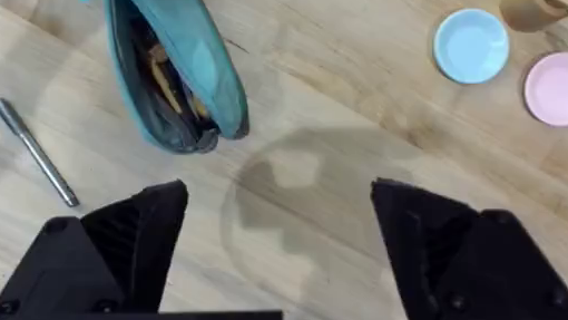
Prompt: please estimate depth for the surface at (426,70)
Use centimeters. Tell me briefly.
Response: Looks like 45.4 cm.

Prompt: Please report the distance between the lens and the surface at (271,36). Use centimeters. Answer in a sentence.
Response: The camera is 45.0 cm from the surface at (271,36).

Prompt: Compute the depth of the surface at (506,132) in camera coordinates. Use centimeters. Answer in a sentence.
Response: I'd say 45.9 cm.

